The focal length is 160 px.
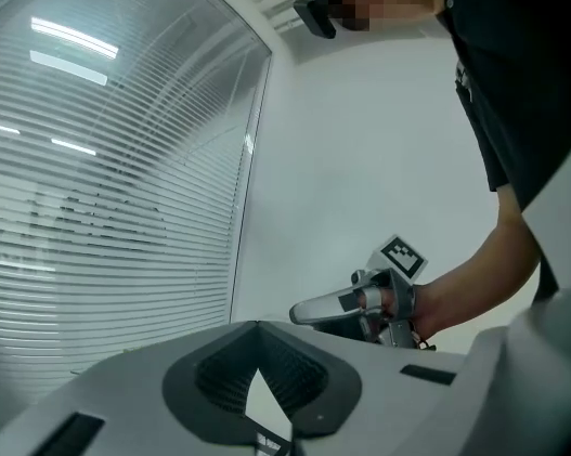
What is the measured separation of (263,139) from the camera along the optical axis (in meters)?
0.735

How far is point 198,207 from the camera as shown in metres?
0.509

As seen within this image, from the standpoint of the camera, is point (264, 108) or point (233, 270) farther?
point (264, 108)

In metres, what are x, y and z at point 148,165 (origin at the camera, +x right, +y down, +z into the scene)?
(-0.373, -0.186, 0.351)

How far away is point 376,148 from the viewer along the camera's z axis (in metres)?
0.636

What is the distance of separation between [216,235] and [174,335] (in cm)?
38.4

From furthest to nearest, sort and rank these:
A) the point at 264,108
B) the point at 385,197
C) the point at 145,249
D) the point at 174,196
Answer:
the point at 264,108 > the point at 385,197 > the point at 174,196 > the point at 145,249

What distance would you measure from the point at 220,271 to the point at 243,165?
0.471 m

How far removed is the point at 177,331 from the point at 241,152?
2.489ft

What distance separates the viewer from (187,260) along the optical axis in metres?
0.467

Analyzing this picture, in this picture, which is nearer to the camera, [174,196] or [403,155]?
[174,196]

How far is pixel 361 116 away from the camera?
68.2 centimetres

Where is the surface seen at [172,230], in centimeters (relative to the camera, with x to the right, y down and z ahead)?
(-33.8, 0.2, 42.3)

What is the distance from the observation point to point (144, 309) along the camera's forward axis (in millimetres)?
321

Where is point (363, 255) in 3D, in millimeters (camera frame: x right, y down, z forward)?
(285, 95, 570)

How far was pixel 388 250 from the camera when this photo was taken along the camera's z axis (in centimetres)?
21.0

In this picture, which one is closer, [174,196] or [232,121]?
[174,196]

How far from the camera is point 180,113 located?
416mm

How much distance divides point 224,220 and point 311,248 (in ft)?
1.165

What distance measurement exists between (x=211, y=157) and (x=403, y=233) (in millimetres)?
766

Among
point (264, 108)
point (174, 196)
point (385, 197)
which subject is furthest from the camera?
point (264, 108)

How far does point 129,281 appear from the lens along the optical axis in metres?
0.298

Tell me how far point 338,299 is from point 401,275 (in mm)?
88
